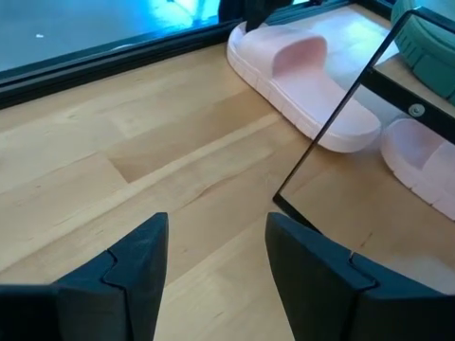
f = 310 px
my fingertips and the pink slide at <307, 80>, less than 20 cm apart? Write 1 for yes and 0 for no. 0
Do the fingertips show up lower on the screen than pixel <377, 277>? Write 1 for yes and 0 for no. 0
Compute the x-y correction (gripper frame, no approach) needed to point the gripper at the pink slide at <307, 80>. right by 15.1 cm / up by 3.3 cm
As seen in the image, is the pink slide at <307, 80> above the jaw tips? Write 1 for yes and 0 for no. 1
